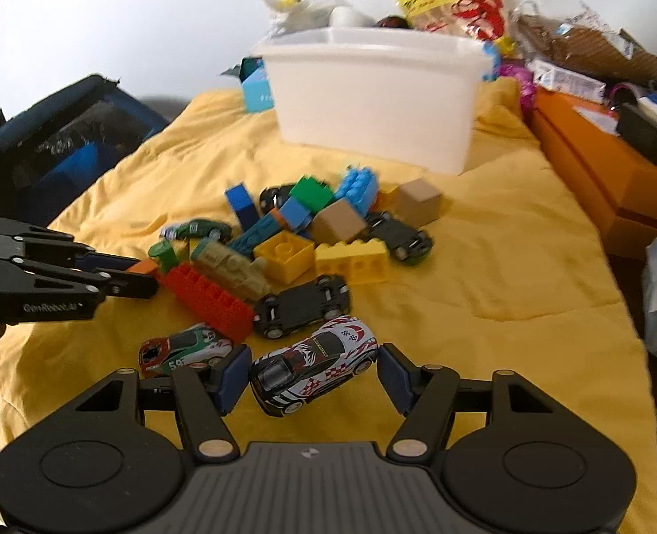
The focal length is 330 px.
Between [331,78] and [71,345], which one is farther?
[331,78]

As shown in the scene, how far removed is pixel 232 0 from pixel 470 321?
0.929 metres

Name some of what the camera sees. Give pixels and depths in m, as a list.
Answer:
- long red brick (208, 300): 0.196 m
- overturned black car (301, 307): 0.199 m
- yellow cloth (496, 260): 0.231 m
- green block (312, 194): 0.252 m
- red-green racing car (184, 353): 0.175 m
- white-red checkered car (315, 367): 0.119 m

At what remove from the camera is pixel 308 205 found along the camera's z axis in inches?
9.75

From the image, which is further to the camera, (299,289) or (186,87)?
(186,87)

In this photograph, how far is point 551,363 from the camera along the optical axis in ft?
0.538

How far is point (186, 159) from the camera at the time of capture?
38.3cm

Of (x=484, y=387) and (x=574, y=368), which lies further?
(x=574, y=368)

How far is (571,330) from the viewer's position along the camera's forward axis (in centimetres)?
17.8

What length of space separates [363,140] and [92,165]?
567mm

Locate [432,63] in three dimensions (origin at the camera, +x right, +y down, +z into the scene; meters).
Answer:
(0.095, -0.185, 0.248)

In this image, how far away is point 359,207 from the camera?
252mm

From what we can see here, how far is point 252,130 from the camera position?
423 millimetres

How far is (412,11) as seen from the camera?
1.724ft

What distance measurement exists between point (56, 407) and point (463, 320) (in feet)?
0.925

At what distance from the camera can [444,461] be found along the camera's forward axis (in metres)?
0.052

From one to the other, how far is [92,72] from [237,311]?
127.2cm

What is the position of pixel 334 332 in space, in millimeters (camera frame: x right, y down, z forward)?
(3, 26, 129)
